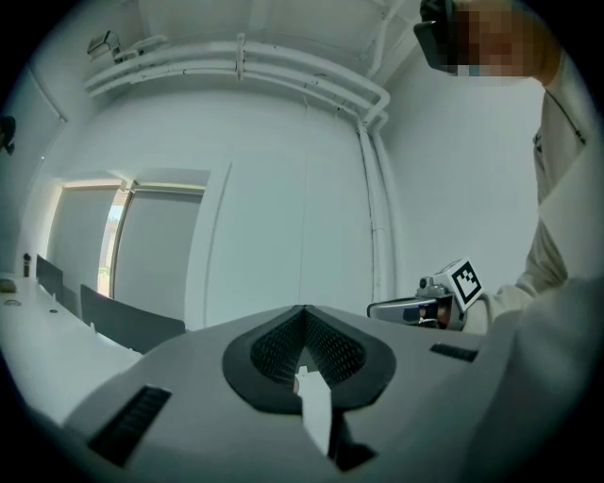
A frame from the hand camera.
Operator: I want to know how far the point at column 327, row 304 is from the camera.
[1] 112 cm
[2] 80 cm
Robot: 2
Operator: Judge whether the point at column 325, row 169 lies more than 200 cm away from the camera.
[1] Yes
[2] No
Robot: 2
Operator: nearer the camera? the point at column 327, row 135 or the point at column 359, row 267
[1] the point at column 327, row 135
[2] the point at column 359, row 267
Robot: 2
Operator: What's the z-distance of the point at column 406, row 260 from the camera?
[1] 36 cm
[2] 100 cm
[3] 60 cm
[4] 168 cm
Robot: 2
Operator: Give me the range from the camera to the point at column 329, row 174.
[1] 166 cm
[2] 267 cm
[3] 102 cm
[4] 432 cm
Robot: 3
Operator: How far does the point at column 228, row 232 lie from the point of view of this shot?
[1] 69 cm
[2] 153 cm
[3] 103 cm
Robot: 1
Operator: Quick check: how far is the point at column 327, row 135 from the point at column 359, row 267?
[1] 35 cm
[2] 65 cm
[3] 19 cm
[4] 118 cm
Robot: 4
